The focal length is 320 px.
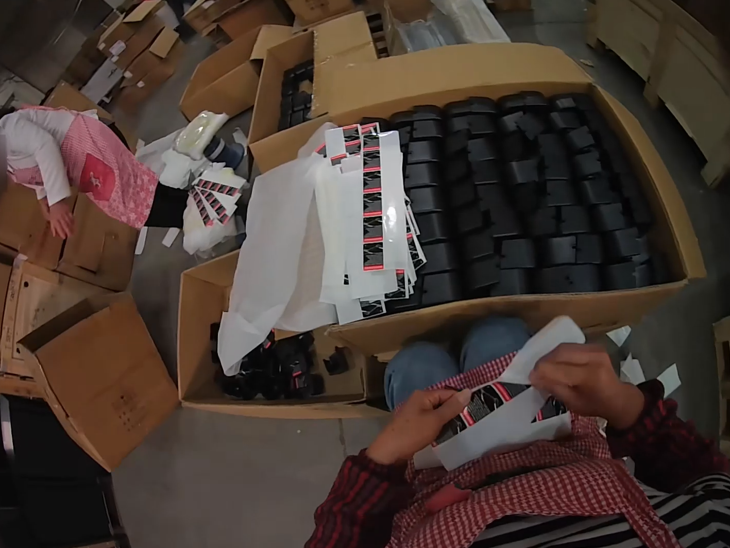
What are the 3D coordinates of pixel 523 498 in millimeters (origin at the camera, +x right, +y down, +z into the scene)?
(156, 212, 219)

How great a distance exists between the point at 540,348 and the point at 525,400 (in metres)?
0.065

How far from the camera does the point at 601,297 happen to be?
41.2 centimetres

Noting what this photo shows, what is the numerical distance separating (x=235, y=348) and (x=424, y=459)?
0.384 metres

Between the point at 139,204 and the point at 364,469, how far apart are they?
1.223 m

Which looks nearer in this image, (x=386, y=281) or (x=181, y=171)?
(x=386, y=281)

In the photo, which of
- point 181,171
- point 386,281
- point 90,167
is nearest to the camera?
point 386,281

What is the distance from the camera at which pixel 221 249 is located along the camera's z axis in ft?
3.546

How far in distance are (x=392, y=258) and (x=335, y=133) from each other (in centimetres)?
33.8

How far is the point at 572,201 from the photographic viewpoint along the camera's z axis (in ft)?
1.581

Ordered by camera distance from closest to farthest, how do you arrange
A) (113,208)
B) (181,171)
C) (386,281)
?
(386,281)
(113,208)
(181,171)

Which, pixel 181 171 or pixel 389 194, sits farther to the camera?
pixel 181 171

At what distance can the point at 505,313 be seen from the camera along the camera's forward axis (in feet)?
1.550

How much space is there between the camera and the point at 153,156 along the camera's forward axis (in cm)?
154.8

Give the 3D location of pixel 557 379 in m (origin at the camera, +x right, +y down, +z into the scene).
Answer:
(0.200, 0.105, 0.269)

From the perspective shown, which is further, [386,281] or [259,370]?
[259,370]

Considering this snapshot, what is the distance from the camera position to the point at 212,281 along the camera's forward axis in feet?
3.495

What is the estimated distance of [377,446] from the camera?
1.034 ft

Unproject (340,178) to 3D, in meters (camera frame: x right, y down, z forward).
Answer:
(-0.047, -0.189, 0.610)

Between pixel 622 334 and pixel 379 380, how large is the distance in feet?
2.434

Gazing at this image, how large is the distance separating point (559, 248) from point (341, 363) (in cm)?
71.6

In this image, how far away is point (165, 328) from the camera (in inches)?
55.58

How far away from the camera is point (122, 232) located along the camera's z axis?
144.1cm
